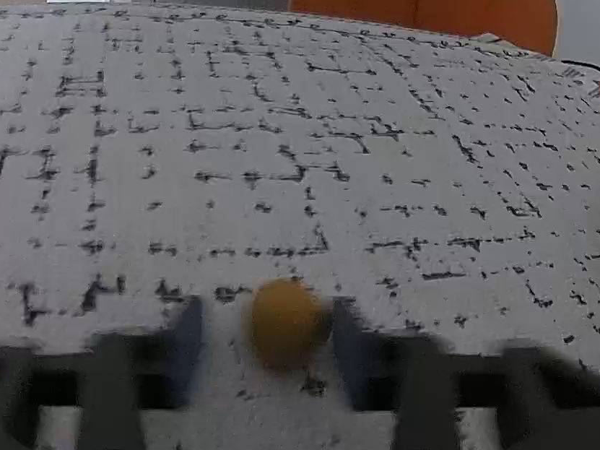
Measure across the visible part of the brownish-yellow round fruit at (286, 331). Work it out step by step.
True size ≈ 3.0 cm
Edge pixels: (280, 373), (295, 279)
Apparent size = √((295 - 280)² + (373 - 279)²) = 95 px
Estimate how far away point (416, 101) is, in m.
0.337
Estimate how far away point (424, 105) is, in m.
0.335
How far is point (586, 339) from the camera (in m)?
0.189
